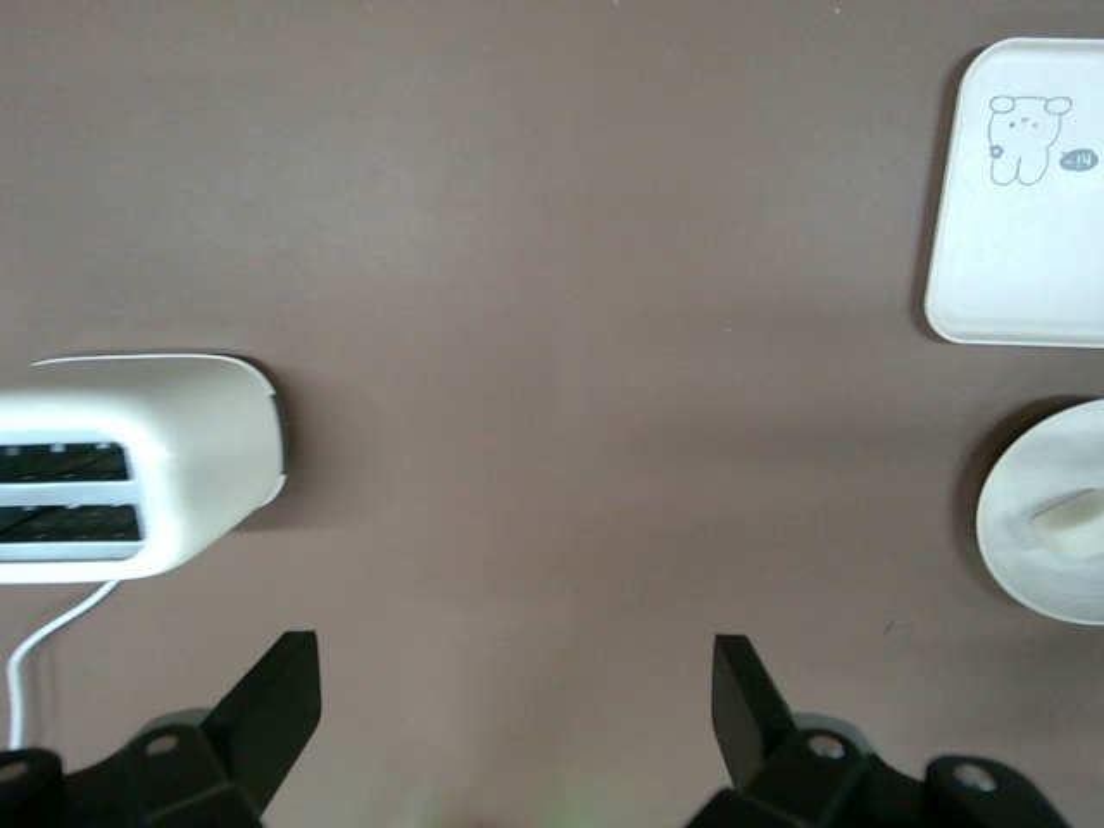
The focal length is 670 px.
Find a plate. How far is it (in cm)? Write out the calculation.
Position in the image: (1018, 254)
Edges: (1014, 38), (1014, 344)
Apparent size = 344 - 38 = 306 px
Physical size ≈ 22.6 cm
Distance = focal length × physical size / apparent size = 670 × 22.6 / 306 = 49.5 cm
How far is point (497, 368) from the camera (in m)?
0.555
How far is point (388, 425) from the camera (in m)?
0.568
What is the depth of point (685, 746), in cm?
64.0
